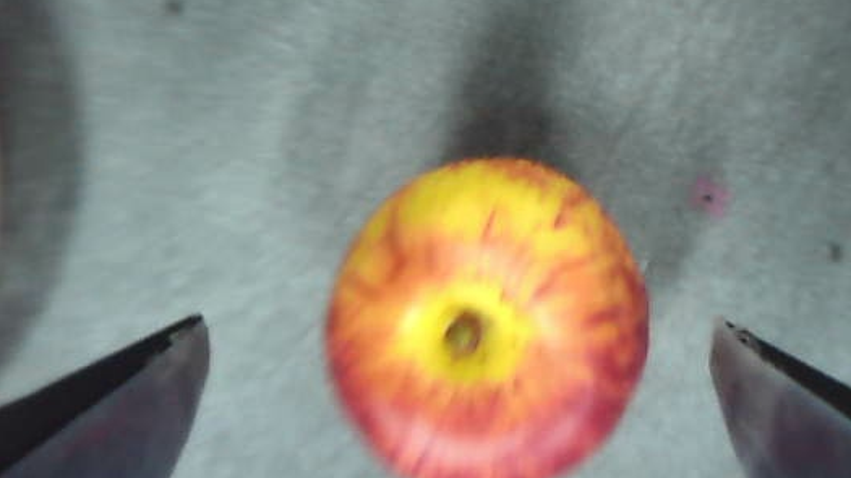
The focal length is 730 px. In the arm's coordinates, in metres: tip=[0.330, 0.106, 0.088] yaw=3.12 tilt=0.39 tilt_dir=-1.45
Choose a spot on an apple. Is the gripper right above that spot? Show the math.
Apple: at (488, 328)
Spot straight below the gripper: (479, 324)
Gap right in the picture: about 0.002 m
Gap up in the picture: about -0.001 m
Picture right, in the arm's axes = (cos(yaw), sin(yaw)) = (cos(3.12), sin(3.12)) = (-1.000, 0.022)
Picture up, in the arm's axes = (-sin(yaw), cos(yaw)) = (-0.022, -1.000)
Move = gap right * picture right + gap up * picture up = 0.002 * (-1.000, 0.022) + (-0.001) * (-0.022, -1.000) = (-0.002, 0.001) m
Target = tip + move = (0.330, 0.106) + (-0.002, 0.001) = (0.328, 0.107) m
Distance to move = sqrt((-0.002)^2 + 0.001^2) = 0.002 m
Lined up (within 0.02 m)? 0.002 < 0.02, so yes
